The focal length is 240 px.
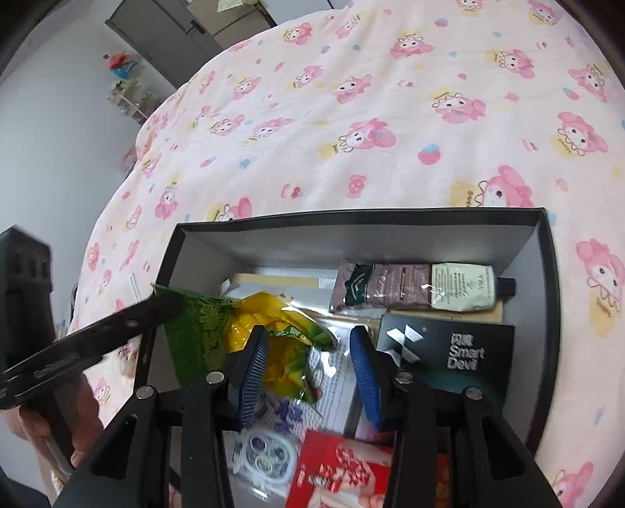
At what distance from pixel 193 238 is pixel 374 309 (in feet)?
0.619

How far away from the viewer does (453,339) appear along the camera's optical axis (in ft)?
0.446

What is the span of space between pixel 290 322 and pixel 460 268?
0.127 metres

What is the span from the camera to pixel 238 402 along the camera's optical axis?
66 millimetres

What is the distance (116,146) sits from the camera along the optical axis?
5.071 feet

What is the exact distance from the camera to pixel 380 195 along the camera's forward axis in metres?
0.249

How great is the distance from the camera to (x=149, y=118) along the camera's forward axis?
2.654ft

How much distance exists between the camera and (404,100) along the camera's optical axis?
0.294 metres

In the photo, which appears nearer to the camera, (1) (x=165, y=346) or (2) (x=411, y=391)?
(2) (x=411, y=391)

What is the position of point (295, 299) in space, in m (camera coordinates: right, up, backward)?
(-0.015, -0.040, -0.210)

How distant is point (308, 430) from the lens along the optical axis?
0.487 ft

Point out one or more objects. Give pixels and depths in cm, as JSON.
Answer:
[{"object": "black box", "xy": [351, 219], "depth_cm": 14.2}, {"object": "red packet", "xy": [342, 468], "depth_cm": 12.5}, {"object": "brown tube", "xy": [417, 288], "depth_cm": 16.1}]

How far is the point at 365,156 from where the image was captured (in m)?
0.277

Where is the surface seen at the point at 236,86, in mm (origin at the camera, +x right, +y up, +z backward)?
(-210, 473, -539)

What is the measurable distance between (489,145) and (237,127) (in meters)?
0.473

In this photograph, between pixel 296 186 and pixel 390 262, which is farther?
pixel 296 186

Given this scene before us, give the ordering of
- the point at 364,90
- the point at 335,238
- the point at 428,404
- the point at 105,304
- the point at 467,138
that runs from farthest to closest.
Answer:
the point at 105,304 → the point at 364,90 → the point at 467,138 → the point at 335,238 → the point at 428,404

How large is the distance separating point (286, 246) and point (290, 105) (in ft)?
1.206
